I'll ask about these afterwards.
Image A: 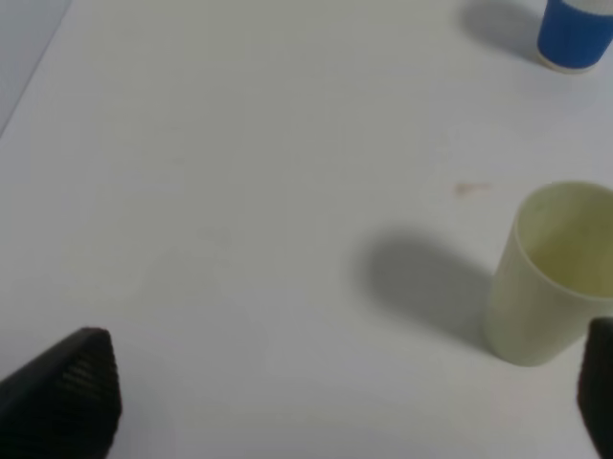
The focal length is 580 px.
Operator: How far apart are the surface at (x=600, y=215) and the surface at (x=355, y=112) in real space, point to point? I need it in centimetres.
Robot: Approximately 24.2 centimetres.
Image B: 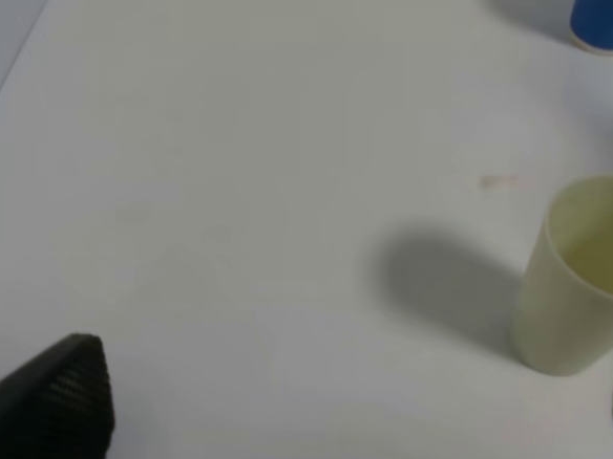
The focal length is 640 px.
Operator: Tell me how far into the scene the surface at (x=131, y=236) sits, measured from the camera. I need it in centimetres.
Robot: Approximately 41.2 centimetres.
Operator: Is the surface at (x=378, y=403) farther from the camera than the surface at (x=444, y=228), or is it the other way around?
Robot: The surface at (x=444, y=228).
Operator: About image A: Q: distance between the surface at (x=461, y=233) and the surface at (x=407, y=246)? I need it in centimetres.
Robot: Approximately 4.1 centimetres.
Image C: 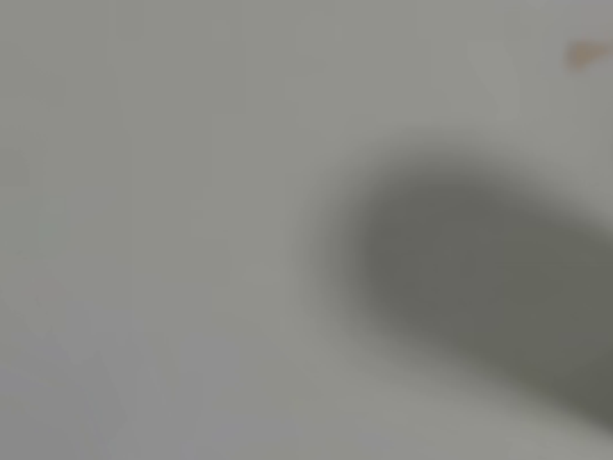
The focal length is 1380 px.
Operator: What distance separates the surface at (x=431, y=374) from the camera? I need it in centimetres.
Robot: Approximately 37.5 centimetres.
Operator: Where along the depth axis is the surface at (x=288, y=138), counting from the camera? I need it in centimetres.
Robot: Approximately 42.0 centimetres.
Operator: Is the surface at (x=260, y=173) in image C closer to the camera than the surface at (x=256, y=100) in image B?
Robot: Yes.
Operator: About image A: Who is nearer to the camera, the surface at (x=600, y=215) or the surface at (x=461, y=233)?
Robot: The surface at (x=600, y=215).
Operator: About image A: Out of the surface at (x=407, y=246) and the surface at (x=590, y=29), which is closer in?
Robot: The surface at (x=407, y=246).
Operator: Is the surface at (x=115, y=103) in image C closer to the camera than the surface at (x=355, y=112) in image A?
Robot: Yes.
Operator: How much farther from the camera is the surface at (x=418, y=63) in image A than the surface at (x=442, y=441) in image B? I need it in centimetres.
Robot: 22.0 centimetres.
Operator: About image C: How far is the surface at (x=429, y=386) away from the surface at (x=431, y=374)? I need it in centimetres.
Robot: Approximately 0.4 centimetres.
